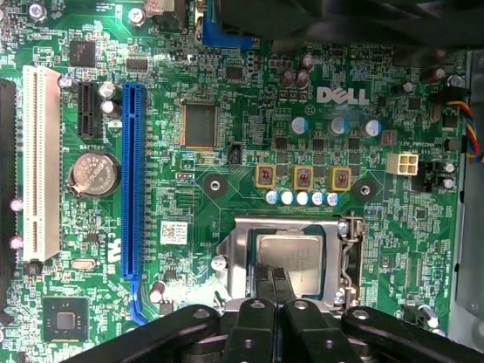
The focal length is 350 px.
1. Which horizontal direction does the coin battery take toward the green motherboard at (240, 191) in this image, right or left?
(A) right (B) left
A
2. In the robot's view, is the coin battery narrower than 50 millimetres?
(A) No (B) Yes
B
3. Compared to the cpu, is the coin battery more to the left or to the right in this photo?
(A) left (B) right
A
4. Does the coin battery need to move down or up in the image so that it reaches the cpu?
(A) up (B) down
B
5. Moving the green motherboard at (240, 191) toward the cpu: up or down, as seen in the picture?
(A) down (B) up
A
